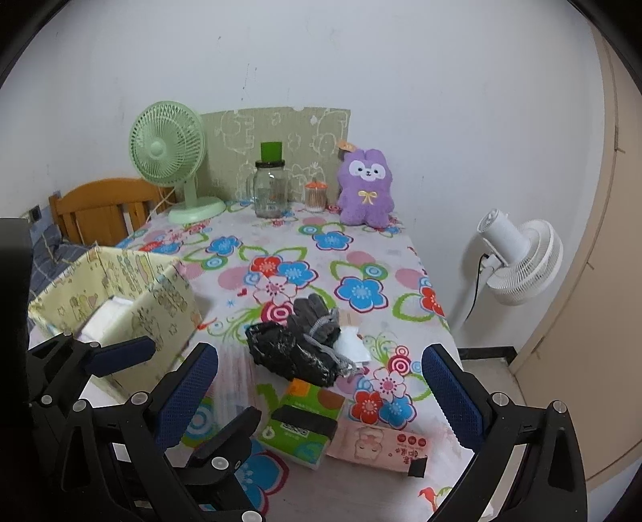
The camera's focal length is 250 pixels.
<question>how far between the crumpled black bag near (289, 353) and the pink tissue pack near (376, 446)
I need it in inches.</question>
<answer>4.8 in or so.</answer>
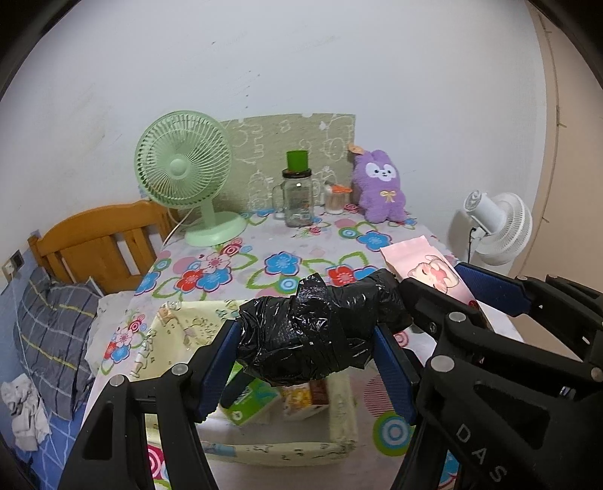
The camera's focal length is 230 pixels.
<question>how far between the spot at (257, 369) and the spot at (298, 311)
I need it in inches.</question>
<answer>1.4 in or so.</answer>
